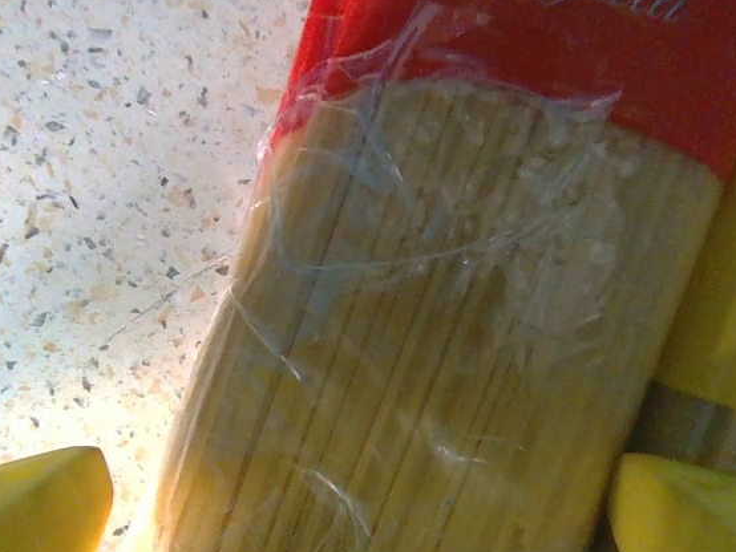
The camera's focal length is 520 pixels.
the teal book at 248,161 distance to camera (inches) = not in view
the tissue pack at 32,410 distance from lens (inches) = tissue pack not found
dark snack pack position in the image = not found
red pack position in the image = 456,305
